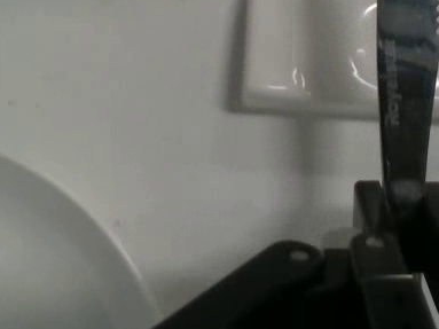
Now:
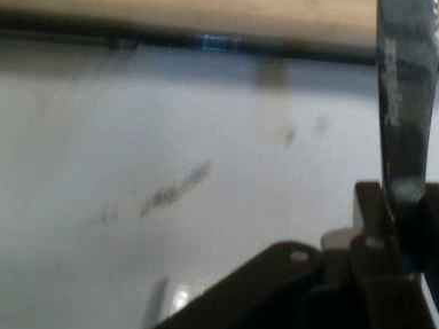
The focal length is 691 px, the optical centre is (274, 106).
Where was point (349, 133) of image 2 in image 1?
out of view
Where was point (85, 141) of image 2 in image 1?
out of view
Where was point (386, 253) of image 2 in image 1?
on the gripper
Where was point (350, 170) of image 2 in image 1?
out of view
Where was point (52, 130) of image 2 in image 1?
out of view
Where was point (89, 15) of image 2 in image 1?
out of view
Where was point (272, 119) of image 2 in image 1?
out of view
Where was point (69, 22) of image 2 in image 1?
out of view
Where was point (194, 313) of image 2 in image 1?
on the gripper
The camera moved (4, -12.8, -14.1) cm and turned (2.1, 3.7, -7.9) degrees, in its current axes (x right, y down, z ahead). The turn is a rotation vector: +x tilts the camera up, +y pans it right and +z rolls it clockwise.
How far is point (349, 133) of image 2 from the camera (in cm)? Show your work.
In image 1: out of view, so can't triangulate
Estimated depth ≈ 42.3 cm
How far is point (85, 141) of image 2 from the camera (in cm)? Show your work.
In image 1: out of view, so can't triangulate
Estimated depth ≈ 39.5 cm
